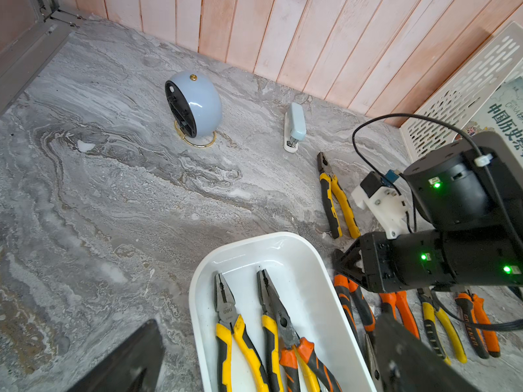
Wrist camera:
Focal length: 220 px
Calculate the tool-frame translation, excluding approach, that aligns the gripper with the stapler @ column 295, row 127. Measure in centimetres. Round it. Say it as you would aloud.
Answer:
Right: five centimetres / up: two centimetres
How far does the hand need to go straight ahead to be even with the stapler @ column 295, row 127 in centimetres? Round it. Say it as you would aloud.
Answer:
Thirty-six centimetres
